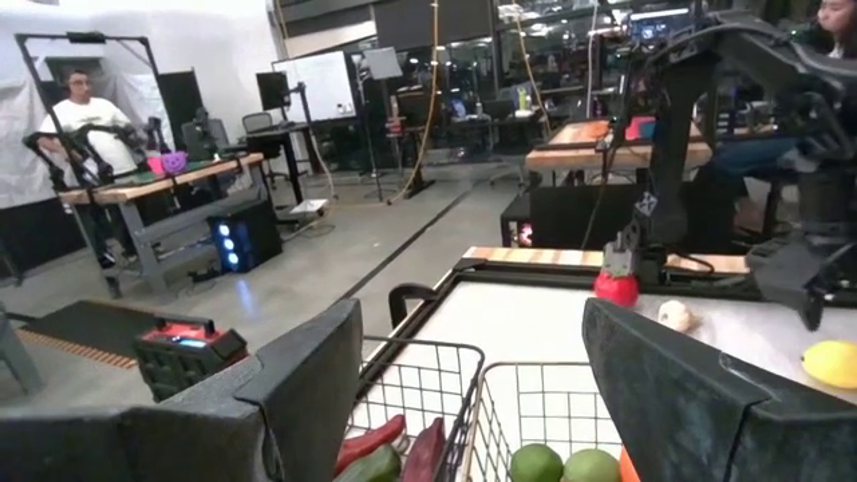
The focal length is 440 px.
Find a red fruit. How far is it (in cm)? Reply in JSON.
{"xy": [617, 289], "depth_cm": 69.8}
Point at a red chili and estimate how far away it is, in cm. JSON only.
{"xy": [358, 446], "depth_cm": 47.0}
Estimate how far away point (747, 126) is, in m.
2.037
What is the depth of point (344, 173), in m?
5.562
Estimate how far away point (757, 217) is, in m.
2.368
